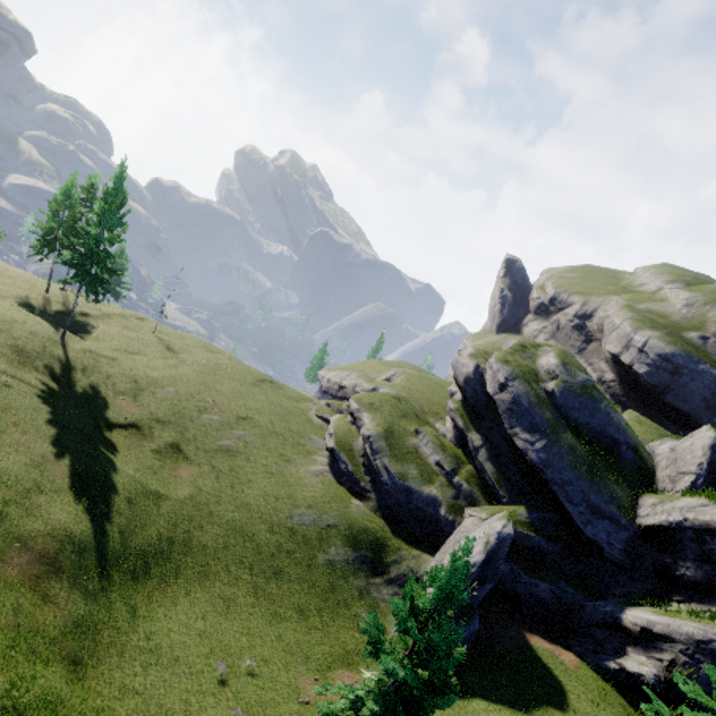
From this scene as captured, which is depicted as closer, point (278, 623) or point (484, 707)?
point (484, 707)

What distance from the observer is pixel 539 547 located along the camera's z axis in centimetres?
3292

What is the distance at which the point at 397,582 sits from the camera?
32.1m

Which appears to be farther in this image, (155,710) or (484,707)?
(484,707)

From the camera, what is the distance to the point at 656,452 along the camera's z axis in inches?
1439

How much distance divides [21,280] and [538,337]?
62493 mm

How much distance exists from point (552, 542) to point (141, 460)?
27.2 meters

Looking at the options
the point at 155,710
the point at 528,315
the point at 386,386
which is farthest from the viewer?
the point at 528,315

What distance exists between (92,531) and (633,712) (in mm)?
28100

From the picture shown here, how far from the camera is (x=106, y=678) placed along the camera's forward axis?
18560mm

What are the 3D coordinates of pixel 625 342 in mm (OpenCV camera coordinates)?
(26972, -1329, 55810)

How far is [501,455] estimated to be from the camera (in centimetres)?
3776

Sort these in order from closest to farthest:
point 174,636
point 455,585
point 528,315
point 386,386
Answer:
point 455,585, point 174,636, point 386,386, point 528,315

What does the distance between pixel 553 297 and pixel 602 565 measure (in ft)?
141

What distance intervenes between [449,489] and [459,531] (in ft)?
14.1

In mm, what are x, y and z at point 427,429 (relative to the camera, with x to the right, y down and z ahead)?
(5240, 5753, 40429)

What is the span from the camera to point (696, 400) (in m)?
51.3

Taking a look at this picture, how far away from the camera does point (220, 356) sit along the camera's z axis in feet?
191

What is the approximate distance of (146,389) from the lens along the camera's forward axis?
3989 cm

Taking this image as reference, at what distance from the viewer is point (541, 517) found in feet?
109

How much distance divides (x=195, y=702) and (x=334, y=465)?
21972mm

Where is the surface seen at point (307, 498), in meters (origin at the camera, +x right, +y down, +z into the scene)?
(-3.70, 10.05, 35.03)

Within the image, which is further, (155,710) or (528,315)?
(528,315)
